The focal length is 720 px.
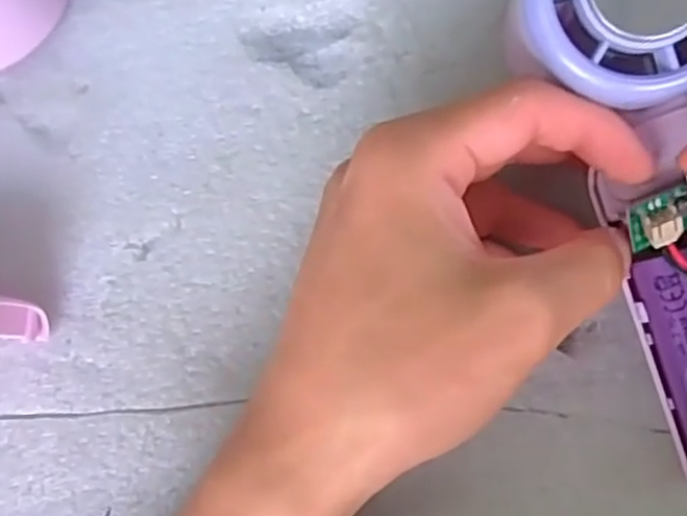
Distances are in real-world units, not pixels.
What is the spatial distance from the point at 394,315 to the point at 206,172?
0.361 feet

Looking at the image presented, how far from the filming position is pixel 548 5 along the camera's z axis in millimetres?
182

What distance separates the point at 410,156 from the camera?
0.573 feet

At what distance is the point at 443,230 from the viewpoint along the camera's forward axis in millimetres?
171

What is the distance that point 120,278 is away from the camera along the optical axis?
24.9 cm

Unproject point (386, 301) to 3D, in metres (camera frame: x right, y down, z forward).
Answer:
(0.010, 0.011, 0.164)

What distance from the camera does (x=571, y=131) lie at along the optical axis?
0.618 feet

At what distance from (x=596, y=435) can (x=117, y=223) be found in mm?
173

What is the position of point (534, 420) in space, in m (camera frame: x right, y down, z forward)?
(0.061, 0.053, 0.227)

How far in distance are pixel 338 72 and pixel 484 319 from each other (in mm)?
117

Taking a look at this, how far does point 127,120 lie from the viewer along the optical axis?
252 millimetres

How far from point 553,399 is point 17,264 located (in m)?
0.190

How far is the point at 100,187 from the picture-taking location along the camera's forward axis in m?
0.252

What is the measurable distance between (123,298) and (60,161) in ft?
0.174

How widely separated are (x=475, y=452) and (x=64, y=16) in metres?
0.201

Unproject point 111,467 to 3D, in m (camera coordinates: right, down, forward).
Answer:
(-0.080, 0.073, 0.244)

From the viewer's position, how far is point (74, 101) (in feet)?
0.839

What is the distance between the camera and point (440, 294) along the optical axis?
163 millimetres
